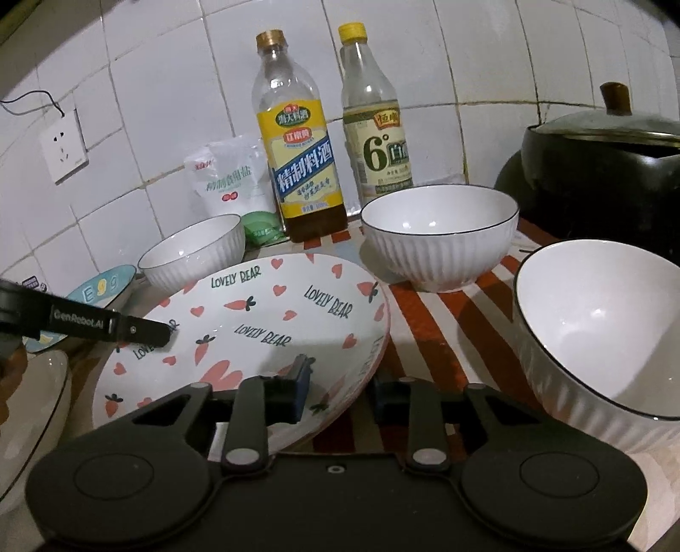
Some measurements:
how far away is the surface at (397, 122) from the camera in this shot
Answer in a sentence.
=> The distance from the camera to the surface at (397, 122) is 313mm.
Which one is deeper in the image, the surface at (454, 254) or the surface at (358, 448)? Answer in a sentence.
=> Of the surface at (358, 448) and the surface at (454, 254), the more distant from the viewpoint is the surface at (454, 254).
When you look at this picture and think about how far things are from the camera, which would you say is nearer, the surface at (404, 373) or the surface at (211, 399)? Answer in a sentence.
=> Depth-wise, of the surface at (404, 373) and the surface at (211, 399), the nearer is the surface at (211, 399).
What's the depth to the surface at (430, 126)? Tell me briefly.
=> The depth of the surface at (430, 126) is 375mm.
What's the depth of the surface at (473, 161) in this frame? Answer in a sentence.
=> As far as I can tell, the surface at (473, 161) is 402mm from the camera.
